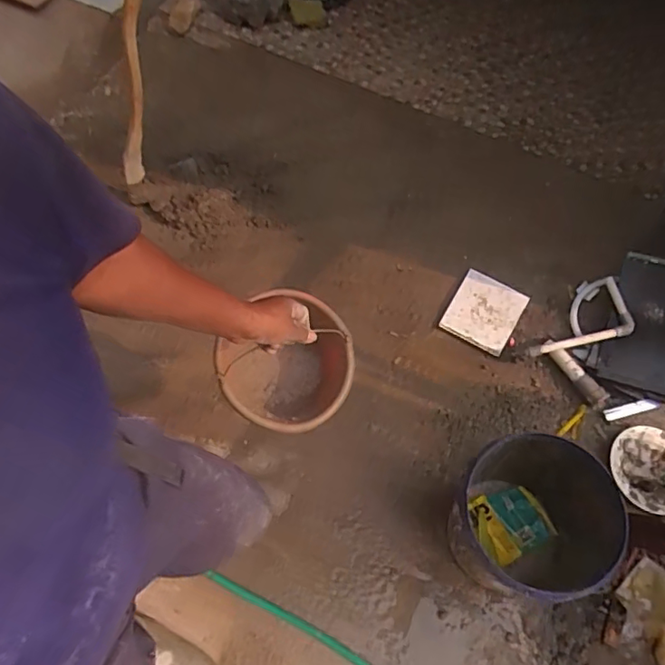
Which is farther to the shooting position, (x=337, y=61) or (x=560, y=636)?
(x=337, y=61)

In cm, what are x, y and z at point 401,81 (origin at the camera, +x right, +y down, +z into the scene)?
(24.8, -90.1, 199.9)

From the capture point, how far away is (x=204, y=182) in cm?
192.8

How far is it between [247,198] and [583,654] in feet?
5.313

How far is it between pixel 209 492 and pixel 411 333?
3.457ft

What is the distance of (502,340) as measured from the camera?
170.1 cm

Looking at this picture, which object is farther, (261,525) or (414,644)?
(414,644)

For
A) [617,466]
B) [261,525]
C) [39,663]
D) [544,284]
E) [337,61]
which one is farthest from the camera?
[337,61]

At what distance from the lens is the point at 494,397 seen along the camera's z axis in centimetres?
164.1

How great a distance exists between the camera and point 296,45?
6.847 feet

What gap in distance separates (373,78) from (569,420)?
137.8 cm

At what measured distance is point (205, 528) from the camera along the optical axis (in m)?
0.756

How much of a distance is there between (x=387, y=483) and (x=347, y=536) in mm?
171

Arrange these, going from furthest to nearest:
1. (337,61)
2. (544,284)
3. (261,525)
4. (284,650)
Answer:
(337,61) > (544,284) > (284,650) > (261,525)

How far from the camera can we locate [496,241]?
5.799ft

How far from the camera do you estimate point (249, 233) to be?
1872 millimetres

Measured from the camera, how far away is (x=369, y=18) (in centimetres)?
219.8

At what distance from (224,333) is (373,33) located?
1.920 meters

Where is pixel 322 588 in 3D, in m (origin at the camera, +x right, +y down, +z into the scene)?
(-0.023, 0.629, 1.371)

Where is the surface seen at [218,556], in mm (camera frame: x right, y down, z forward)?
(-180, 356, 885)

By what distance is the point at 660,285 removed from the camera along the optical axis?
1686 mm

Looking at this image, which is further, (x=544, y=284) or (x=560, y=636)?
(x=544, y=284)

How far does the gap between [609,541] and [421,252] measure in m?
0.956
